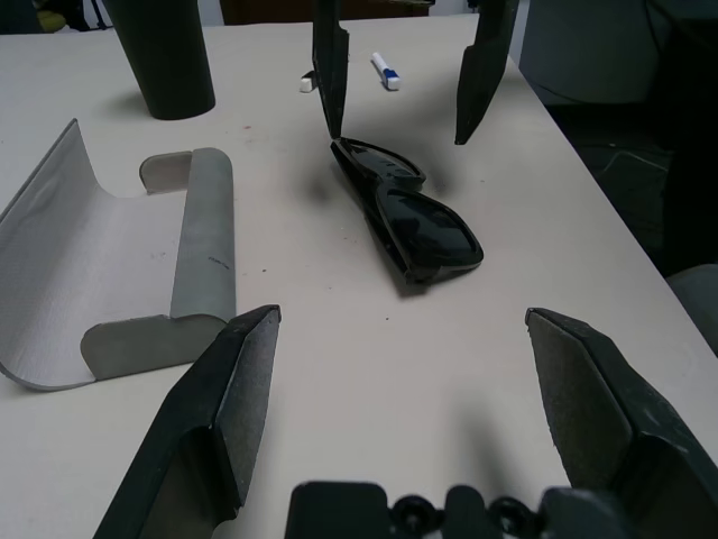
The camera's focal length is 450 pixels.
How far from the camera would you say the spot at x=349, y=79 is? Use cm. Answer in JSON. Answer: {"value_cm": 44.8}
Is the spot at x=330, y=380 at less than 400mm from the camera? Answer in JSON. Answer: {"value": true}
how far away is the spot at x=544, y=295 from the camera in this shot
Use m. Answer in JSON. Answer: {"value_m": 0.196}
